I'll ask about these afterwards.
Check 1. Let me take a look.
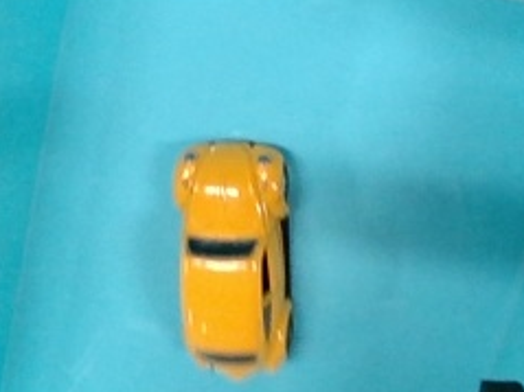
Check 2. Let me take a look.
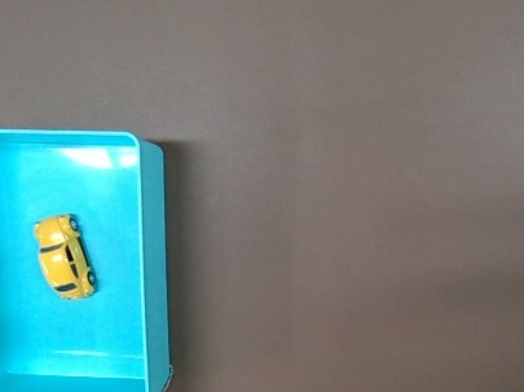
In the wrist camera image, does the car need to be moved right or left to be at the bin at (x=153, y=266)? Right.
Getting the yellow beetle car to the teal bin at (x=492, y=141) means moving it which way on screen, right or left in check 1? Right.
